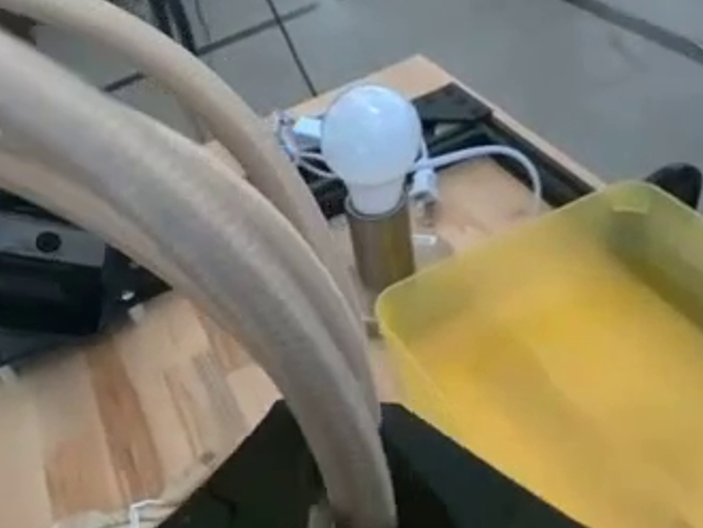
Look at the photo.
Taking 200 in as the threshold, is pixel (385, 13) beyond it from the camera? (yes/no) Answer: no
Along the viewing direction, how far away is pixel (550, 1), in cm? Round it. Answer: about 261 cm
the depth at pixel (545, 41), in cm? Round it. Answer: about 241 cm
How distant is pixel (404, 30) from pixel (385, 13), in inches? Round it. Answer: about 7 in
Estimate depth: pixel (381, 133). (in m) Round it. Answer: about 0.40 m
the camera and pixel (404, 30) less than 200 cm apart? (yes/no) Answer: no
